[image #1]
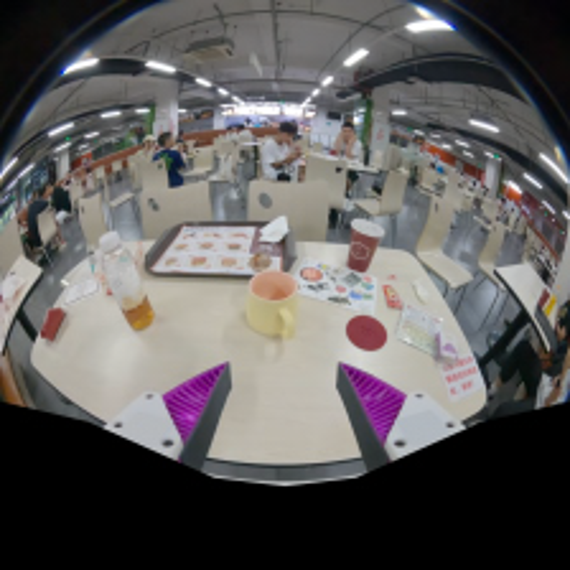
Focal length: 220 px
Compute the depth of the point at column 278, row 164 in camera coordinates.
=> About 226 cm from the camera.
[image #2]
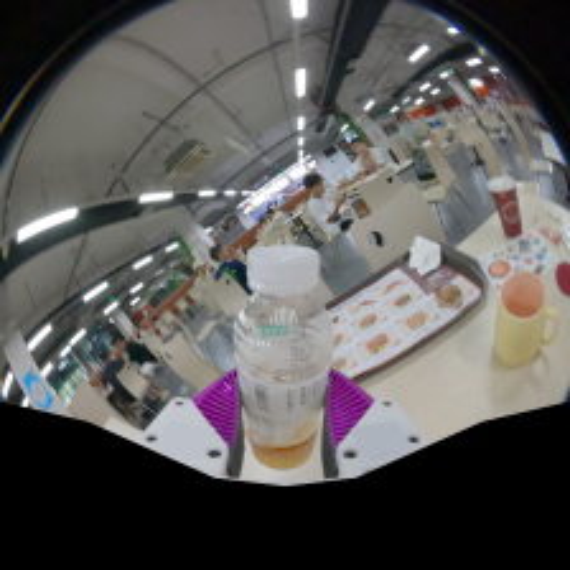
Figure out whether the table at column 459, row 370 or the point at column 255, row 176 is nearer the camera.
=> The table at column 459, row 370 is the nearer one.
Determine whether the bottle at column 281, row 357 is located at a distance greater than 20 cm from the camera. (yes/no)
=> no
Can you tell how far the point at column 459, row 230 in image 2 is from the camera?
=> 176 cm, roughly.
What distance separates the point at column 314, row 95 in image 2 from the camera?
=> It's about 481 cm away.
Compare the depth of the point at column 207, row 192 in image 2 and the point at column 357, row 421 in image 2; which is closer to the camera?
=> Pretty sure it's the point at column 357, row 421 in image 2.
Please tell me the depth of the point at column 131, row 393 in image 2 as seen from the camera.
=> I'd say 216 cm.
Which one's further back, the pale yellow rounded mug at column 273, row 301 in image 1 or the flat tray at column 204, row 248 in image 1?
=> That would be the flat tray.
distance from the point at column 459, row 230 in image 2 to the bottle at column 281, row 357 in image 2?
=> Straight line: 257 cm.
